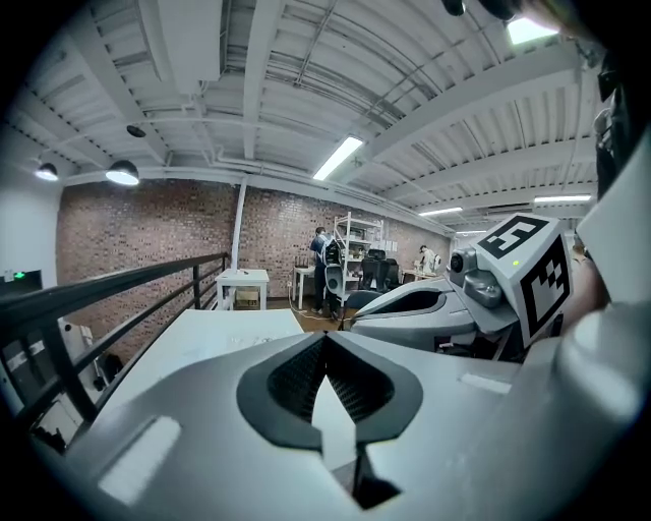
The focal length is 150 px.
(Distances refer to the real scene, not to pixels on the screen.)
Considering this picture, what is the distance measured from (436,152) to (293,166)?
9.537ft

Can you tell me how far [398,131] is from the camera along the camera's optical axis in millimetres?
1626

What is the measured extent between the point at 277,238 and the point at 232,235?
3.018 feet

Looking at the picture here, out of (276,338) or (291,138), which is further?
(291,138)

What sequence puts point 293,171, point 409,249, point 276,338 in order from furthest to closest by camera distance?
1. point 409,249
2. point 293,171
3. point 276,338

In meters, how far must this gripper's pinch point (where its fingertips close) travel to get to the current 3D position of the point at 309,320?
2.540

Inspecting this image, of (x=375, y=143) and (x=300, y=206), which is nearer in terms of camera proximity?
(x=375, y=143)

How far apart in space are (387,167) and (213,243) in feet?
11.750

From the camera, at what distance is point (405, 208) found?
410.3cm

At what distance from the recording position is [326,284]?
2552 millimetres

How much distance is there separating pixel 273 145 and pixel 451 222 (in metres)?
6.049

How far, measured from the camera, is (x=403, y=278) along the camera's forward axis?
4781 millimetres

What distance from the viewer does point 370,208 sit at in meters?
4.121

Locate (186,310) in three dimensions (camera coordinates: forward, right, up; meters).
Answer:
(0.642, -0.754, -0.282)

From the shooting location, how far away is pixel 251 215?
292.0 cm

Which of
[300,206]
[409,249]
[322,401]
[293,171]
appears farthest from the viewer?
[409,249]

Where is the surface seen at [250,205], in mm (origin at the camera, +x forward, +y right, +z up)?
(2899, -1548, 1118)

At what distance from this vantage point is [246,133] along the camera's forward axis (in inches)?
66.17

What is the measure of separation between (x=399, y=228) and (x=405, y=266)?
1.309 meters

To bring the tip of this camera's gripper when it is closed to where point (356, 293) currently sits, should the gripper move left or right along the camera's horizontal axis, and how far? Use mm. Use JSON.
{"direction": "right", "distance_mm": 286}

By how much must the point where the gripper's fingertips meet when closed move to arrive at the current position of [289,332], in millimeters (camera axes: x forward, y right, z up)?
(538, -172, -280)

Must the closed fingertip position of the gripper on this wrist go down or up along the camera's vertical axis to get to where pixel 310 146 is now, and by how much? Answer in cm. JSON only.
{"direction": "up", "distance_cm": 210.7}

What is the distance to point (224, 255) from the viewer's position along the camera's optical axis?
2537 mm

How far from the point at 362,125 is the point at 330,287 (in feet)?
8.475

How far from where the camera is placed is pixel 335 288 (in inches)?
100.87

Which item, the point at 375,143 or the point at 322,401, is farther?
the point at 375,143

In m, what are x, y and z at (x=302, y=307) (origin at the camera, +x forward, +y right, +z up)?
(2.918, -0.452, -0.962)
